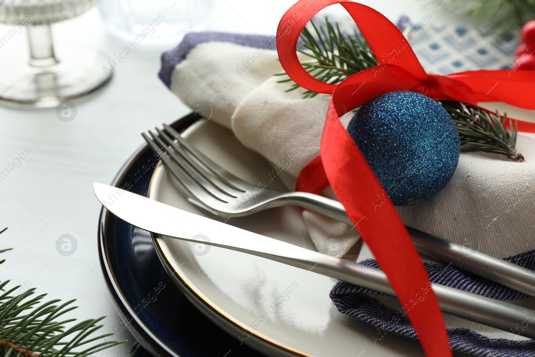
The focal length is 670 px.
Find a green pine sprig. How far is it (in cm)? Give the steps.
Pixel: (361, 58)
Edge pixels: (302, 38), (522, 156)
Size in the image = √((522 - 302)² + (156 - 38)²) = 250 px
True size ≈ 10.3 cm
Depth = focal length × true size / size in the image = 670 × 10.3 / 250 = 27.6 cm
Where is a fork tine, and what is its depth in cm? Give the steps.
Pixel: (184, 176)
Edge pixels: (141, 134), (226, 202)
Size in the image = √((226 - 141)² + (202 - 134)²) = 109 px
True size ≈ 4.3 cm
Depth = focal length × true size / size in the image = 670 × 4.3 / 109 = 26.4 cm
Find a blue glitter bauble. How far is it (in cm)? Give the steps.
Pixel: (407, 144)
Edge pixels: (375, 97), (439, 190)
Size in the image = √((439 - 375)² + (190 - 97)²) = 113 px
True size ≈ 3.8 cm
Depth = focal length × true size / size in the image = 670 × 3.8 / 113 = 22.5 cm
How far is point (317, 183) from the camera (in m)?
0.256
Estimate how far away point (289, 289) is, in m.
0.230
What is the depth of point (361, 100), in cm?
24.2
